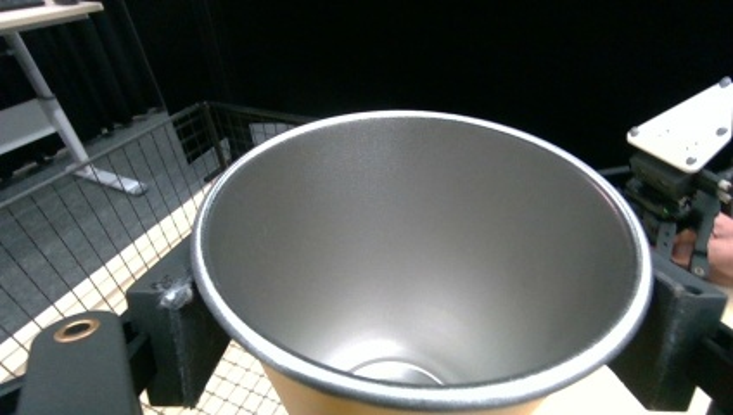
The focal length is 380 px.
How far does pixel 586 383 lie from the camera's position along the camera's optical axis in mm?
286

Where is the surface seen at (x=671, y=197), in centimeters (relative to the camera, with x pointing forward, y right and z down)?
(29.0, 23.8, -0.8)

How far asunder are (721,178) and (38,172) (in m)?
2.431

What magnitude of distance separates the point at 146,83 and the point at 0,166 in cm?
82.8

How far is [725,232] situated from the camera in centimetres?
30.7

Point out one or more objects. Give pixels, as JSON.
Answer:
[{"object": "basket wire", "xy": [104, 215]}]

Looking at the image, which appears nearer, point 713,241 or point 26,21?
point 713,241

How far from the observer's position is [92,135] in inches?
81.71

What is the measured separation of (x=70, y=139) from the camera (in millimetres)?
1676

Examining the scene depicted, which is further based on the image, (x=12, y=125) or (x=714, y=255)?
(x=12, y=125)

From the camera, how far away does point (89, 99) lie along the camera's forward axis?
6.614ft

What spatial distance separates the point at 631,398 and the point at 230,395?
0.301m

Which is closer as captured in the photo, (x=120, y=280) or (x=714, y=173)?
(x=714, y=173)

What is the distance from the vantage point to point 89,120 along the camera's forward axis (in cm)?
204.0

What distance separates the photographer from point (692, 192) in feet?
0.934

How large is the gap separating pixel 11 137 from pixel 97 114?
1.956 ft

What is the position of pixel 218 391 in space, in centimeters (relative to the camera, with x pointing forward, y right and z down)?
(29.0, -11.5, 14.3)

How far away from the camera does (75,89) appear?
1948mm
